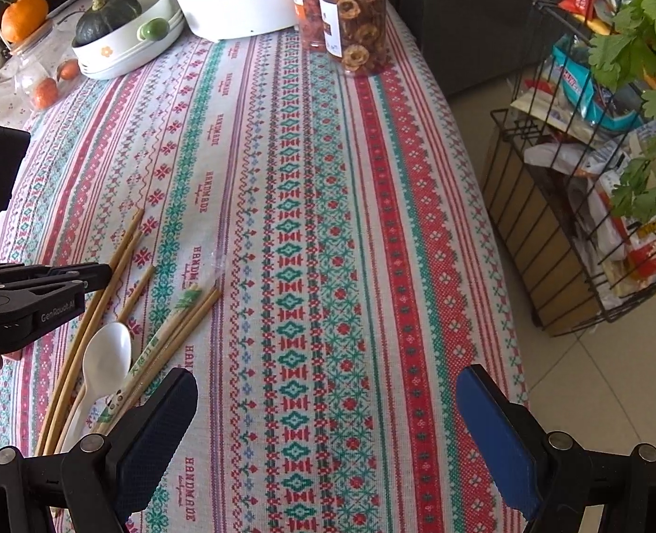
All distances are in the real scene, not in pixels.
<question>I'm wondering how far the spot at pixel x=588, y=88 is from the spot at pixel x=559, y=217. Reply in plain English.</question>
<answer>It's about 161mm.</answer>
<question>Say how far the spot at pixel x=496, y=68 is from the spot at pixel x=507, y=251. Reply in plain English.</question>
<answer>approx 463mm</answer>
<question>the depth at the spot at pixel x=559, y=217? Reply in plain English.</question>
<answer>The spot at pixel x=559, y=217 sits about 335mm away.</answer>
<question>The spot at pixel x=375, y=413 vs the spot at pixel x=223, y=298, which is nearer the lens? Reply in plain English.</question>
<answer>the spot at pixel x=375, y=413</answer>
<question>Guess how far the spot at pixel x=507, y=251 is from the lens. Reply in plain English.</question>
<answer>519mm.</answer>
